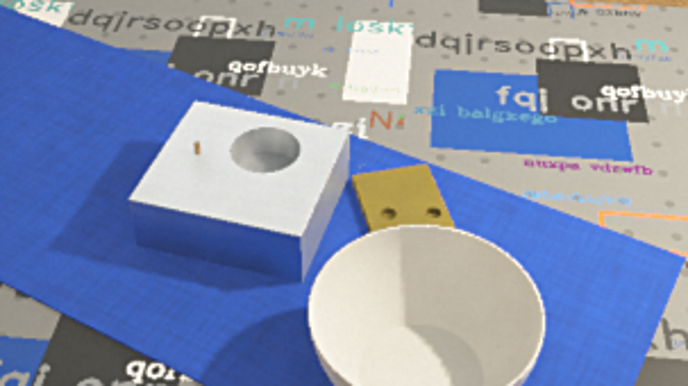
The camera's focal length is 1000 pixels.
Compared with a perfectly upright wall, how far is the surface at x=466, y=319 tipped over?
Around 38 deg.
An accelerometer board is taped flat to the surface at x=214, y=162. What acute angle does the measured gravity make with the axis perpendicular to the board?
Around 0 deg.
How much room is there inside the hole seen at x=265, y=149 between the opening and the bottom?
Around 2.6 cm.
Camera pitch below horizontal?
Around 43 deg.
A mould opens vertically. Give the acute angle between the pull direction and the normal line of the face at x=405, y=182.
Around 0 deg.
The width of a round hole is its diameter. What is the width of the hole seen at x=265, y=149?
Around 5.3 cm.
